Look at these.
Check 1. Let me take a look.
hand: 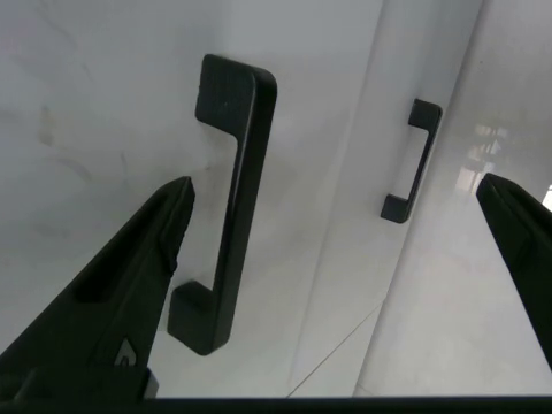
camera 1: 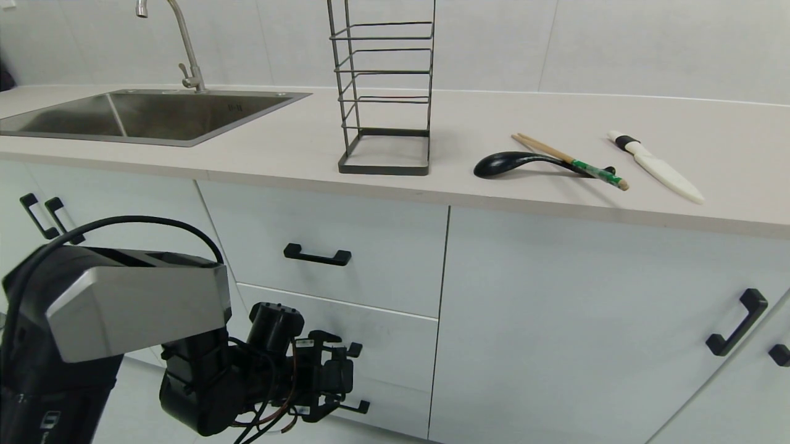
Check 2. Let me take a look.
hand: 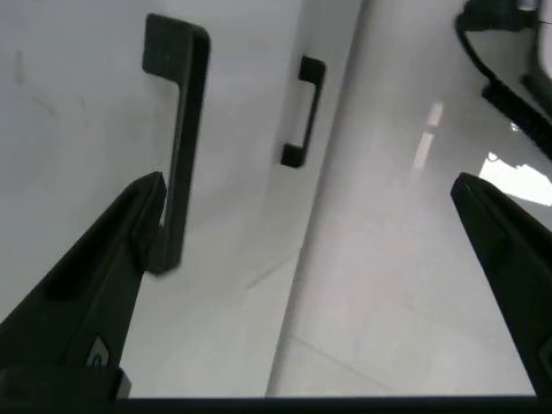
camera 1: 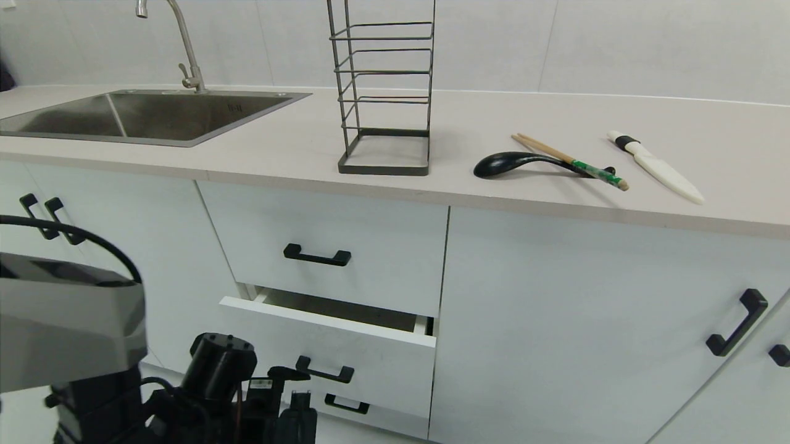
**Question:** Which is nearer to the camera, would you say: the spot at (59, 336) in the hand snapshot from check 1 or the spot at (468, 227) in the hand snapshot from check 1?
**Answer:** spot at (59, 336) in the hand snapshot from check 1

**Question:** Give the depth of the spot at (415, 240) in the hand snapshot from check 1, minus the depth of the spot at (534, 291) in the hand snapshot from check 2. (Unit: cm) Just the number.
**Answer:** 38

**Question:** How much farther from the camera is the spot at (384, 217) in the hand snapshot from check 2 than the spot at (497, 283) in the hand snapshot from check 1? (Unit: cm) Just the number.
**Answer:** 9

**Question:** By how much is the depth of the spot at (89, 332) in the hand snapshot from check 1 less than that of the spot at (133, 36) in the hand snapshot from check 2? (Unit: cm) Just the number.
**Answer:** 9

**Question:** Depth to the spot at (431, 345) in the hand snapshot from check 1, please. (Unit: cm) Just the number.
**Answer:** 48

